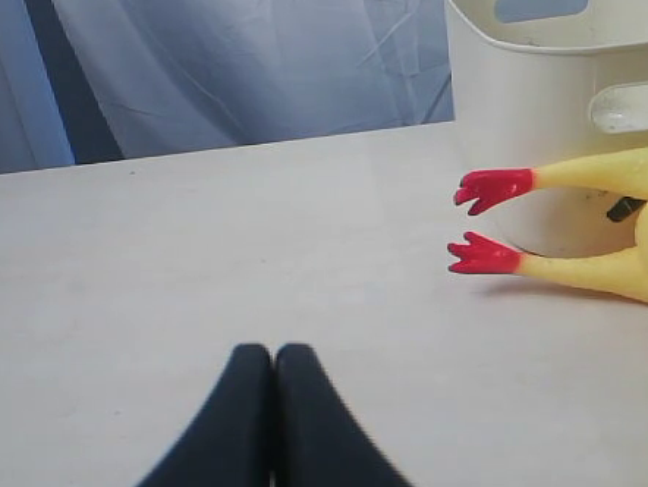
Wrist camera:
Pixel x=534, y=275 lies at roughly 433 mm from the camera.
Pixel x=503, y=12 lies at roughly 663 mm from the camera.
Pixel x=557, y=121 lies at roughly 417 mm from the camera.
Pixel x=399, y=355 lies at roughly 415 mm from the camera.
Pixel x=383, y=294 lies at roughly 466 mm from the camera.
